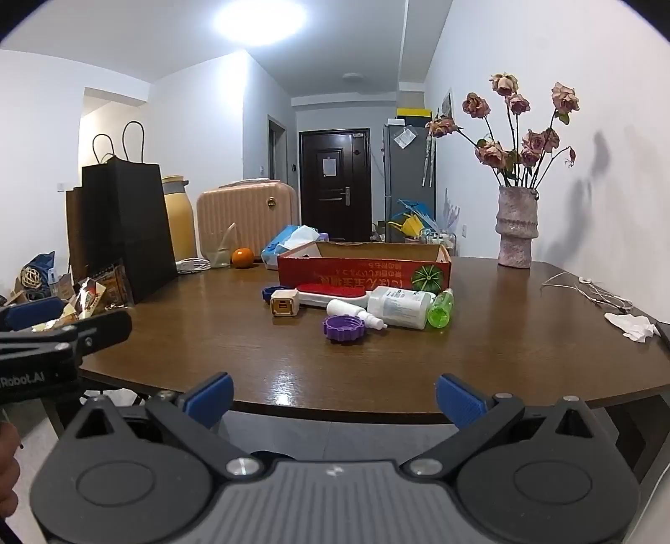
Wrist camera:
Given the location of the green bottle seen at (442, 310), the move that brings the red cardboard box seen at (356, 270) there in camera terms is 112 mm right, 69 mm down and 145 mm back.
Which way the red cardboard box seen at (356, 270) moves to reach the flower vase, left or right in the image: right.
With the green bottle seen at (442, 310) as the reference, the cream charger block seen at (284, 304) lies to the left in the picture.
